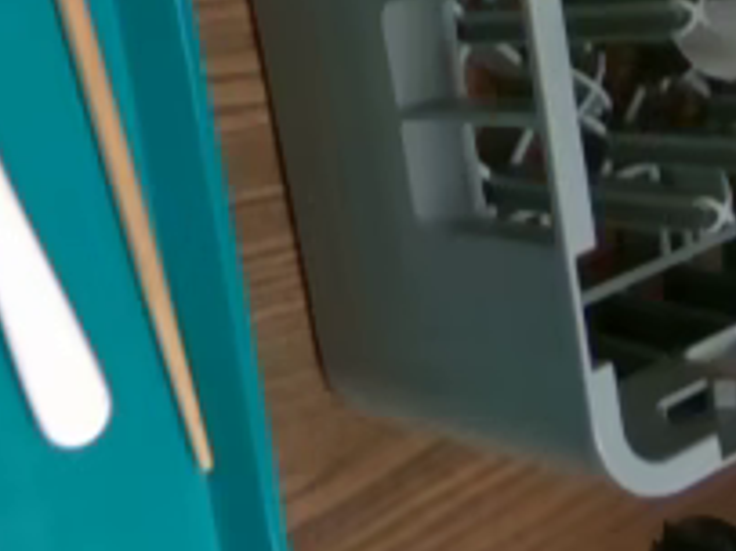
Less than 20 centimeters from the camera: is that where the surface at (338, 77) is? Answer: no
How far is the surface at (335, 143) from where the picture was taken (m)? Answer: 0.341 meters
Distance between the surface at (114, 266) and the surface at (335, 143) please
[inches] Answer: 2.8 inches
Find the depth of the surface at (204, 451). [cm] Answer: 35.2 centimeters
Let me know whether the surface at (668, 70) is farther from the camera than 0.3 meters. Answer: yes
